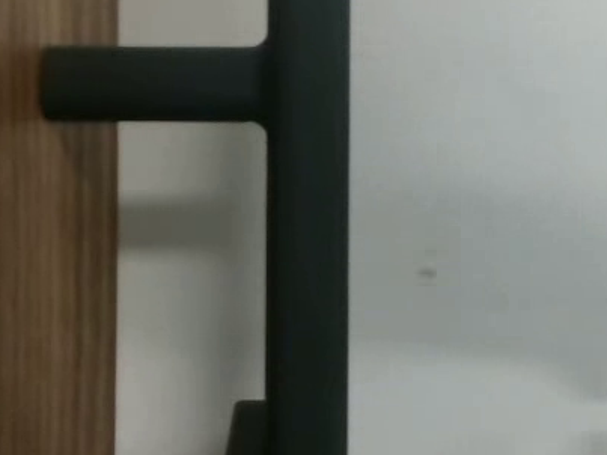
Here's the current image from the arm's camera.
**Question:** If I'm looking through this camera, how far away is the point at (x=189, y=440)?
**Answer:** 0.246 m.

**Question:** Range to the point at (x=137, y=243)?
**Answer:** 0.248 m.

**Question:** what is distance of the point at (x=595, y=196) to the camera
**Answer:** 0.243 m.

